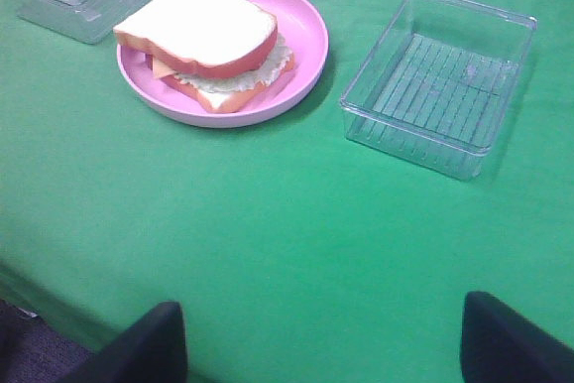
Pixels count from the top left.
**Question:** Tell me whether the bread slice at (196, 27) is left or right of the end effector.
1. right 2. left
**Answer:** 2

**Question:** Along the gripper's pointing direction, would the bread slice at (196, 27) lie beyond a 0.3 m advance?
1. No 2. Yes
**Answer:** 2

